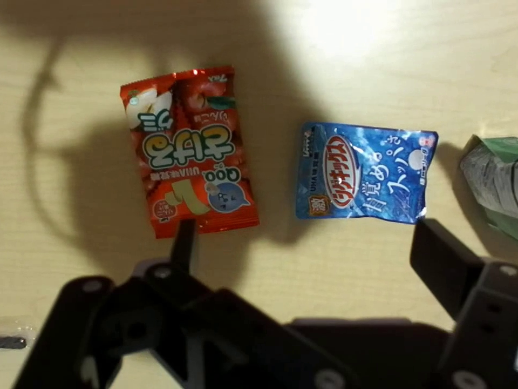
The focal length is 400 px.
Length of the red packet at <189, 154>?
Answer:
Roughly 0.145 metres
Give me the depth of the red packet at <189, 154>.
Answer:
Roughly 0.345 metres
Hey, how wide's the red packet at <189, 154>?
Answer:
Roughly 0.094 metres
What depth would a depth sensor at the camera report for the whole blue pack at <366, 173>?
Answer:
Roughly 0.354 metres
